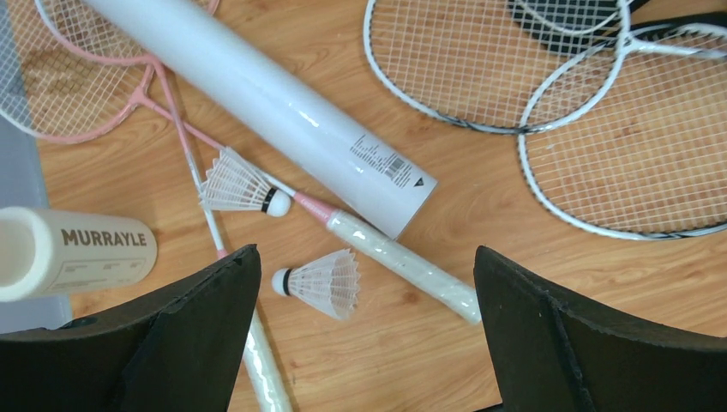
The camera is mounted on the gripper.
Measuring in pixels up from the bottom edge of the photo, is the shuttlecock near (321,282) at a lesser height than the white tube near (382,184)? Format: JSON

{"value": "yes"}

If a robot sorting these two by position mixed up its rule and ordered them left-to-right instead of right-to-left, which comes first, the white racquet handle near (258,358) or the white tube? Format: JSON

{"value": "the white racquet handle"}

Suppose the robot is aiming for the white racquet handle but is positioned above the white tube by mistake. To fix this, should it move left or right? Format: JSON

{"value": "left"}

